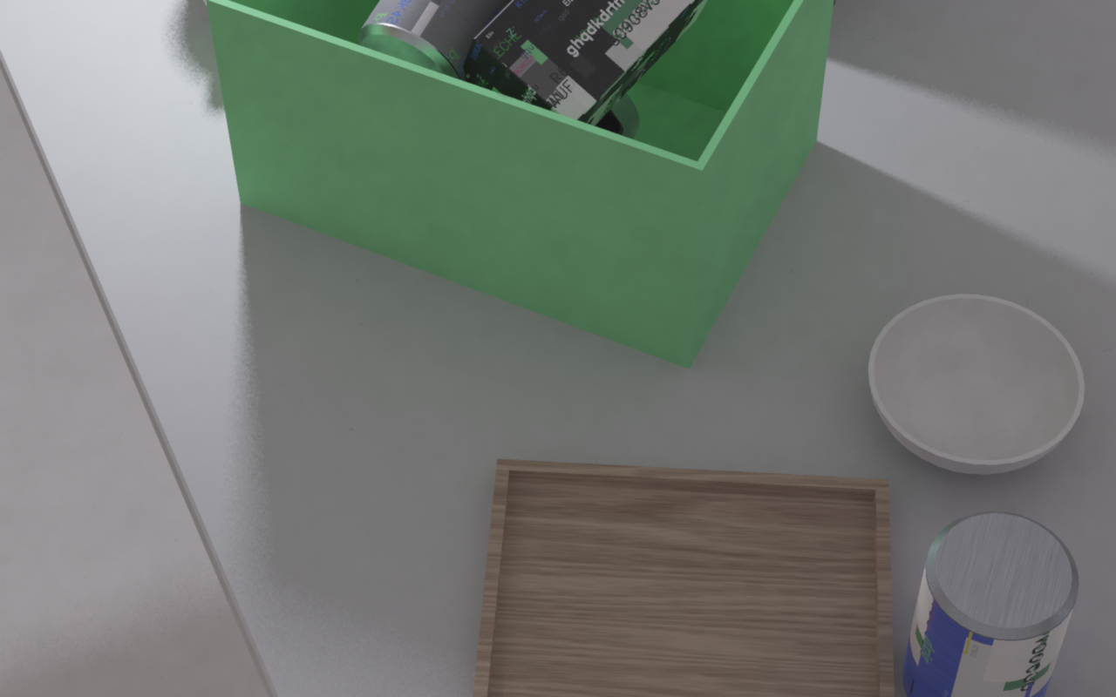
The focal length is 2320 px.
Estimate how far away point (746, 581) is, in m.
1.25
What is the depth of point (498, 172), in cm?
128.5
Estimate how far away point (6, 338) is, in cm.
237.9
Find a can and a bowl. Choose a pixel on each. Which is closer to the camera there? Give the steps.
Can: at (990, 609), depth: about 111.1 cm
Bowl: at (975, 383), depth: about 132.8 cm
Compare the depths: 111.1 < 132.8
Closer to the camera: can
